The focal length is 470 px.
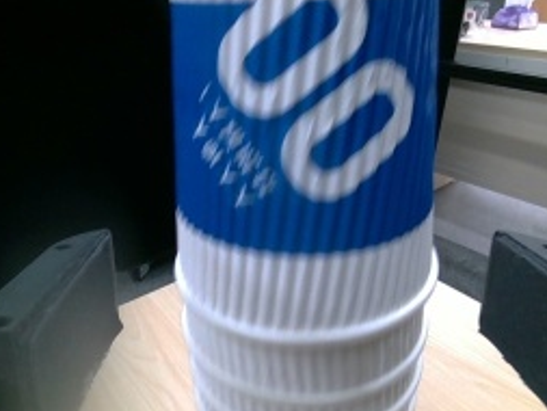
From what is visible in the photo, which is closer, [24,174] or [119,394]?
[119,394]

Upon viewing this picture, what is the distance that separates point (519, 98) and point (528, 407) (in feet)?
4.489

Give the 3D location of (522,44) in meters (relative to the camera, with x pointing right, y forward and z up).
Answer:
(0.806, 1.571, 0.522)

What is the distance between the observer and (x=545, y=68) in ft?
4.594

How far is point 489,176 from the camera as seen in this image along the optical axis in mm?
1690

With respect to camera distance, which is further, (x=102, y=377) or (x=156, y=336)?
(x=156, y=336)

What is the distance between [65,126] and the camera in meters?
1.164

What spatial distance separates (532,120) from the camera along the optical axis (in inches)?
60.72

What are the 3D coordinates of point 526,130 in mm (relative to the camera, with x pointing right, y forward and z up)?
(821, 1563, 241)

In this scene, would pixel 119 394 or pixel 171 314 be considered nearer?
pixel 119 394

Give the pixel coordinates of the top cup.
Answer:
[303,117]

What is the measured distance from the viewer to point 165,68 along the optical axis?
1267 mm

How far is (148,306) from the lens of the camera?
0.580 metres

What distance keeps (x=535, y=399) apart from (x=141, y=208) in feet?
3.722

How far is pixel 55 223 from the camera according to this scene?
1.227m

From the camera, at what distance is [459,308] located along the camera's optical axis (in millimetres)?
554

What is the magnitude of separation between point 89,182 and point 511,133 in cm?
134.7

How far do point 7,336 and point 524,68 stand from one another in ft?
5.310
